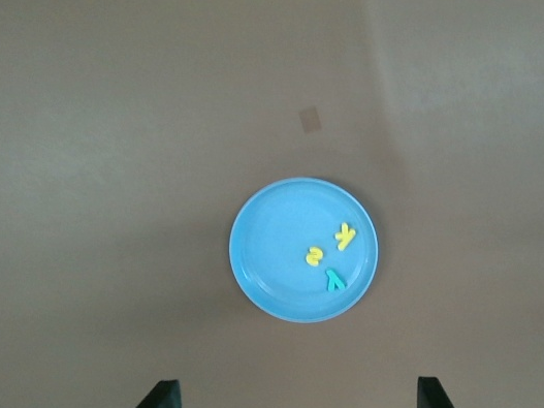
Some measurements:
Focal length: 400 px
| the blue plate width across | 198mm |
